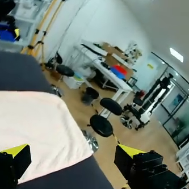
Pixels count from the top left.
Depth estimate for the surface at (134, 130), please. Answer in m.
approximately 2.39 meters

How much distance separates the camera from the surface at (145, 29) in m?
approximately 3.09 meters

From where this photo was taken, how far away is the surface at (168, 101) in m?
approximately 3.67 meters

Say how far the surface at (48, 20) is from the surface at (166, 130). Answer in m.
approximately 4.57 meters

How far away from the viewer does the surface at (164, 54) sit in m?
approximately 3.75 meters

